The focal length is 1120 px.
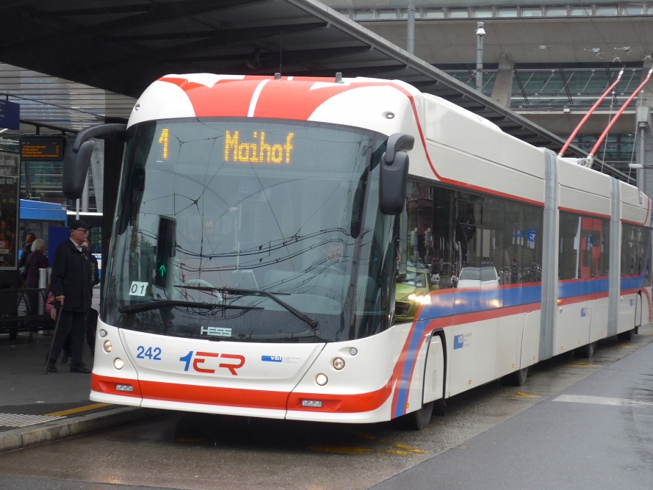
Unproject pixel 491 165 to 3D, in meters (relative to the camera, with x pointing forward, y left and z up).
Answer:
(11.82, -1.74, 0.84)

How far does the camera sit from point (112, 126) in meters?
9.23

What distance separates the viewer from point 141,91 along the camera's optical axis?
17.0 metres

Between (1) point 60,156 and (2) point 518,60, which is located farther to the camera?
(2) point 518,60

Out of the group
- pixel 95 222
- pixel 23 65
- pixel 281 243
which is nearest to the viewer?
pixel 281 243

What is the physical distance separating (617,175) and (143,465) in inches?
1499

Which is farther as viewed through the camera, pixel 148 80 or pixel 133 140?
pixel 148 80

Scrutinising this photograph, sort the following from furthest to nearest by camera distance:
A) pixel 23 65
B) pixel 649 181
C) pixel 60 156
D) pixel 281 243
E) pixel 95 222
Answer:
pixel 649 181 → pixel 95 222 → pixel 60 156 → pixel 23 65 → pixel 281 243

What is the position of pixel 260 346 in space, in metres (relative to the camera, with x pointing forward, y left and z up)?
(8.37, 0.49, -0.76)

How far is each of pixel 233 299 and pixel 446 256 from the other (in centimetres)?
259

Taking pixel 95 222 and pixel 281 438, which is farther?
pixel 95 222

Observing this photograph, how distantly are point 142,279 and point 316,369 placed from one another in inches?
62.2

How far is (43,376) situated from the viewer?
12.4 meters

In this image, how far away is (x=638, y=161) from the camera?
147 ft

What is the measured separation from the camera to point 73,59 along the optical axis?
15.3 meters

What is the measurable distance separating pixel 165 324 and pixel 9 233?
33.2ft

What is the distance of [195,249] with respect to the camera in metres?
8.67

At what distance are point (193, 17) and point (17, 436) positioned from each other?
22.0 feet

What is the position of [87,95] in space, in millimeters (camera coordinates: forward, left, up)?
(17325, 3708, 2316)

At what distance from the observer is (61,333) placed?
12.6m

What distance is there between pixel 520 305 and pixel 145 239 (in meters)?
5.86

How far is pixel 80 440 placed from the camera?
9032mm

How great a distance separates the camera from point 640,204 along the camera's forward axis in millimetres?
21905
